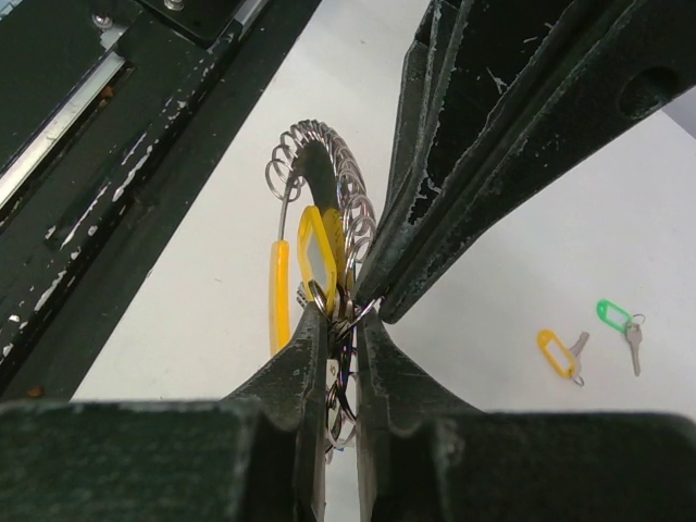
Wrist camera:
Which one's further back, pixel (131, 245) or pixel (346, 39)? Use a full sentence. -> Of the two, pixel (131, 245) and pixel (346, 39), the farther is pixel (346, 39).
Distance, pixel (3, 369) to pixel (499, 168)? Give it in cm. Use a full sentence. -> The Euclidean distance from pixel (3, 369) to pixel (499, 168) measures 28.2 cm.
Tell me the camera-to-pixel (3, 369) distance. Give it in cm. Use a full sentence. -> The camera sees pixel (3, 369) at a depth of 25.4 cm.
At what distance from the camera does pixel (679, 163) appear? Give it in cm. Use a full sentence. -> From the viewpoint of this photo, pixel (679, 163) is 60.6 cm away.
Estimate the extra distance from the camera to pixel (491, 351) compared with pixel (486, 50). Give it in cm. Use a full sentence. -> Measured from the camera, pixel (491, 351) sits behind pixel (486, 50) by 31.3 cm.
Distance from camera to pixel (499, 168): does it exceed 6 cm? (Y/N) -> Y
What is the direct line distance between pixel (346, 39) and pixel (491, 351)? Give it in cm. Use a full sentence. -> The segment joining pixel (346, 39) and pixel (491, 351) has a length of 30.4 cm.
